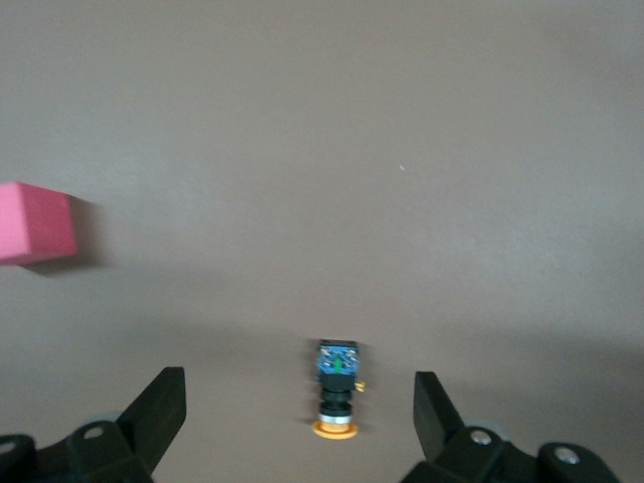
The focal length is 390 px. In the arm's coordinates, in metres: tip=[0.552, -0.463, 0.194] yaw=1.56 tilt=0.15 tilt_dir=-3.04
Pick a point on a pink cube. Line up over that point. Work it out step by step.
Pink cube: at (36, 230)
Going straight down, the gripper lands at: (318, 327)
Gap right in the image ≈ -0.231 m
Gap up in the image ≈ 0.088 m
Image right, in the arm's axes = (cos(yaw), sin(yaw)) = (cos(1.56), sin(1.56)) = (0.011, 1.000)
Image up, in the arm's axes = (-sin(yaw), cos(yaw)) = (-1.000, 0.011)
Move = gap right × image right + gap up × image up = -0.231 × (0.011, 1.000) + 0.088 × (-1.000, 0.011) = (-0.091, -0.230) m
Target = tip + move = (0.552, -0.463) + (-0.091, -0.230) = (0.461, -0.693) m
Length of the move = √((-0.091)² + (-0.230)²) = 0.247 m
Lined up before moving (within 0.02 m)? 0.247 ≥ 0.02, so no
